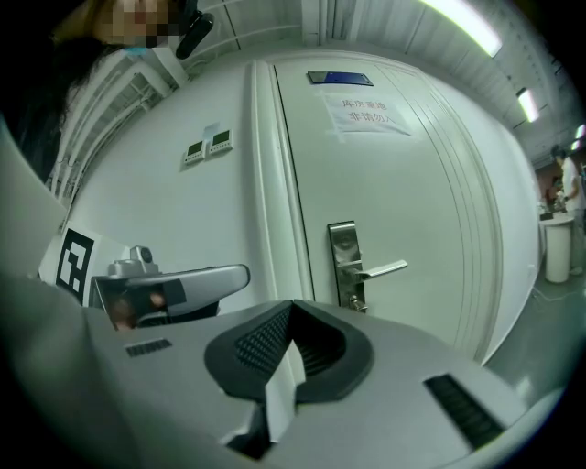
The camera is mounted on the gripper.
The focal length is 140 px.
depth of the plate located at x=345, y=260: 0.318 m
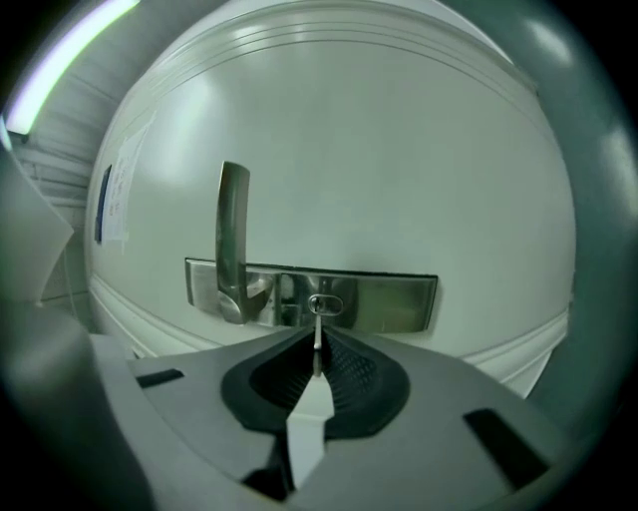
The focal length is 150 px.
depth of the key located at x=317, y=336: 0.099 m
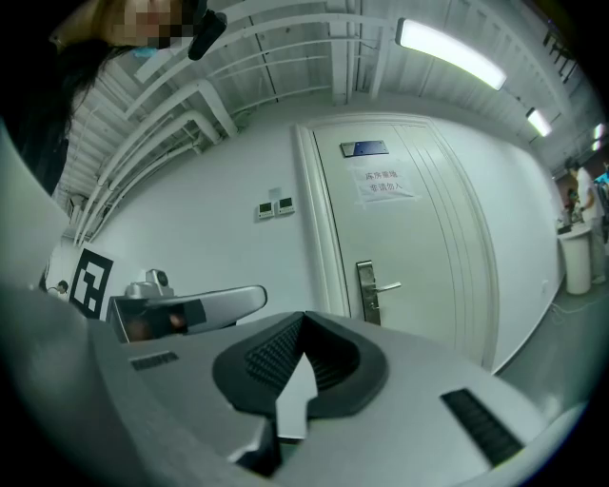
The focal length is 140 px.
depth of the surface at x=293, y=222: 0.687 m
